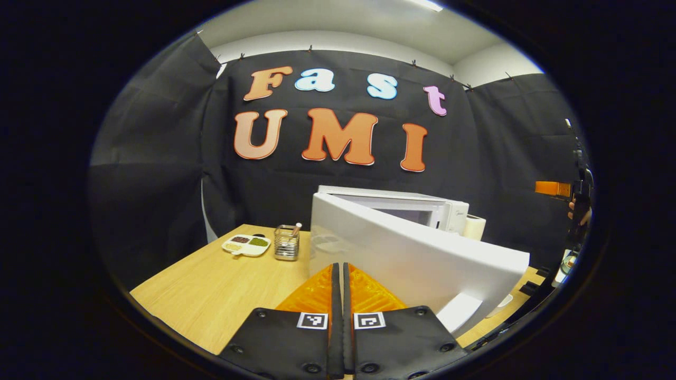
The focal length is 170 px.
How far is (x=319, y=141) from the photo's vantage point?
2.650 ft

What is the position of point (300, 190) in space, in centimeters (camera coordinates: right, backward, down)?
(-18.6, -84.4, -1.8)

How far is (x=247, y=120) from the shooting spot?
29.43 inches

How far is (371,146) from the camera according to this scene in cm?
83.4

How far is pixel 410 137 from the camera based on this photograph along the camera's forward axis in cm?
83.9

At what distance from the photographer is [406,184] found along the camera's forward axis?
2.868 ft

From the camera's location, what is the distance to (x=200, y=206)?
730 millimetres

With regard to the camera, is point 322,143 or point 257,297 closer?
point 257,297

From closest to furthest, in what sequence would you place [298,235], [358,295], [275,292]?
[358,295], [275,292], [298,235]

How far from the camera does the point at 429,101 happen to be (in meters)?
0.813

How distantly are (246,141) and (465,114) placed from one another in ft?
4.759

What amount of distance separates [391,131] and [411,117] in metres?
0.180

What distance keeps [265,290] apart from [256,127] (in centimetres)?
83.5

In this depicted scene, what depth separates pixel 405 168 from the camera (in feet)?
2.831

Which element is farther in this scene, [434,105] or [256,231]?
[434,105]

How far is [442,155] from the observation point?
2.827 feet

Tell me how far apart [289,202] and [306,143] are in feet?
1.164

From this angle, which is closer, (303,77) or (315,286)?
(315,286)

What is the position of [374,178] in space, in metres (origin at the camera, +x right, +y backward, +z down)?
(0.192, -0.860, -0.087)

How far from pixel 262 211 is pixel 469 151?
54.90 inches

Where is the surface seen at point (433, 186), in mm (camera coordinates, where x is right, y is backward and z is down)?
(565, -882, -49)

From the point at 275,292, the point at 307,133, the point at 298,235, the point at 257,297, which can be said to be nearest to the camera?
the point at 257,297

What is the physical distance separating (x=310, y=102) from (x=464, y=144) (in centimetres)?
102.5
